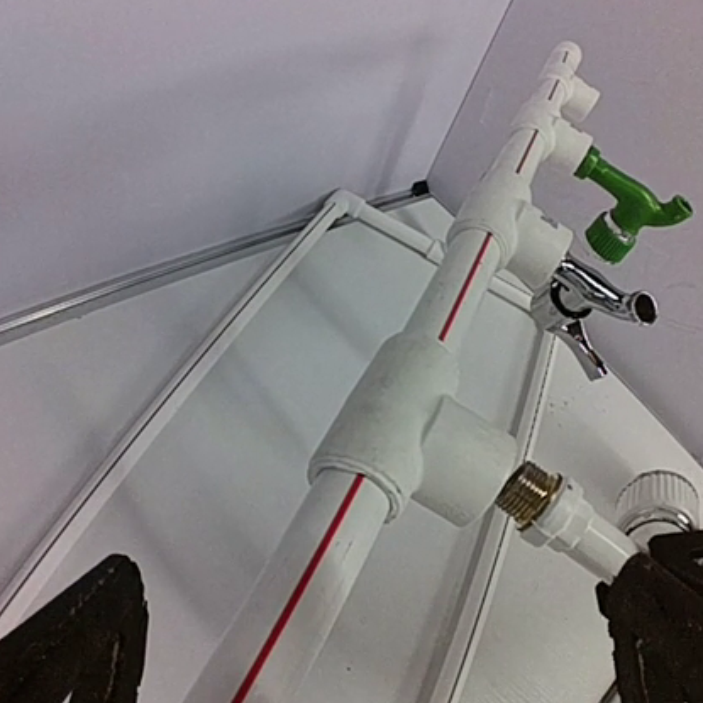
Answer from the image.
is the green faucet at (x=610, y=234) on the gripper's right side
yep
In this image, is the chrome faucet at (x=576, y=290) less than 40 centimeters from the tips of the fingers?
yep
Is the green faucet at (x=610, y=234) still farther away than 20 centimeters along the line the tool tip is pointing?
yep
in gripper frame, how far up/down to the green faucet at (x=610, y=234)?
down: 5.5 centimeters
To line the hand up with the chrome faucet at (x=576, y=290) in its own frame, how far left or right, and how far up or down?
right: 10.6 centimeters, then down: 4.3 centimeters
